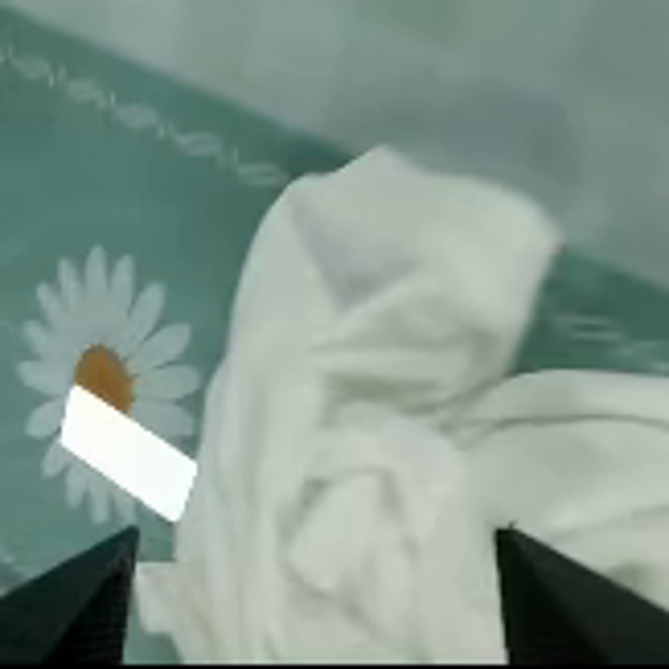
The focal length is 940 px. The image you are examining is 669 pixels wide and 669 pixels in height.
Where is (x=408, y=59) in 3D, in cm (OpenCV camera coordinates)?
(2.4, -9.0, 31.3)

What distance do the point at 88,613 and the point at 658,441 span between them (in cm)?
18.6

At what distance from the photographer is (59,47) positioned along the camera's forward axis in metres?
0.412

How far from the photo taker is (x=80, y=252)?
1.408ft

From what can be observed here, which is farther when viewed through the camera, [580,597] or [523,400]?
[523,400]

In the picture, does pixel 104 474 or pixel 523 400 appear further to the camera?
pixel 104 474

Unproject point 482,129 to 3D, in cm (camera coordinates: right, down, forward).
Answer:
(4.7, -6.5, 30.3)

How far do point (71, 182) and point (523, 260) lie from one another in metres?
0.227

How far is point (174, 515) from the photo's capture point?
42.0 centimetres

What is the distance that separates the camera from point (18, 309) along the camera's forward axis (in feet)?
1.519

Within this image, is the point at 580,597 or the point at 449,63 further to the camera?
the point at 449,63

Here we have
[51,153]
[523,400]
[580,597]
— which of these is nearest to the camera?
[580,597]

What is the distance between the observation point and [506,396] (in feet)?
1.006

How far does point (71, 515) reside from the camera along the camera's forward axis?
464 mm

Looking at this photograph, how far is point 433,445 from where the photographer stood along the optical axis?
0.312 metres

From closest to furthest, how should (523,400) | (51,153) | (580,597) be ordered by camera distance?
(580,597), (523,400), (51,153)

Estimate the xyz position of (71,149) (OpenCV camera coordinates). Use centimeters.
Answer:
(-11.7, -8.2, 42.0)

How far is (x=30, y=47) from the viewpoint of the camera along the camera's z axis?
0.423 metres

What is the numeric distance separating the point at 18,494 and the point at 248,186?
22.9 cm

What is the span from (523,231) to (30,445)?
0.297 m

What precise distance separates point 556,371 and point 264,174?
0.135m

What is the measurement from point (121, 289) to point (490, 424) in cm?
18.7

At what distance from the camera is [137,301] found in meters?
0.413
